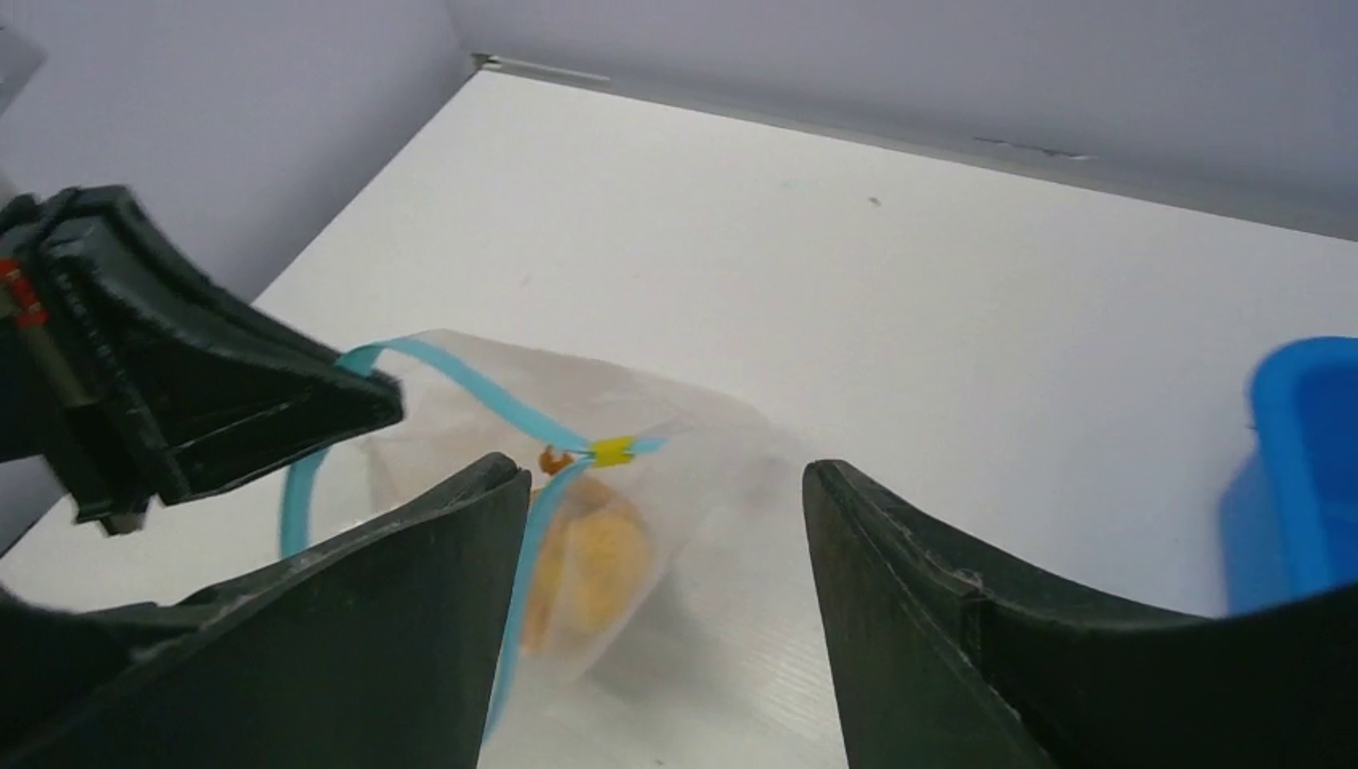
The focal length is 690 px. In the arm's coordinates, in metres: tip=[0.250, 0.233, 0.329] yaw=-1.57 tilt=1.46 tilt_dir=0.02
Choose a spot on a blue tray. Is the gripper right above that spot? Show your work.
Blue tray: pixel (1289, 500)
Where the gripper would land: (765, 705)
Gap right in the picture ~ 0.251 m
Gap up in the picture ~ 0.061 m
Picture right, in the arm's axes = (cos(yaw), sin(yaw)) = (cos(-1.57), sin(-1.57)) = (0.001, -1.000)
Picture up, in the arm's axes = (-sin(yaw), cos(yaw)) = (1.000, 0.001)
Move = gap right * picture right + gap up * picture up = 0.251 * (0.001, -1.000) + 0.061 * (1.000, 0.001) = (0.061, -0.251) m
Target = tip + move = (0.250, 0.233) + (0.061, -0.251) = (0.311, -0.018) m
Distance to move = sqrt(0.061**2 + (-0.251)**2) = 0.258 m
Lined up (within 0.02 m)? 0.258 >= 0.02, so no
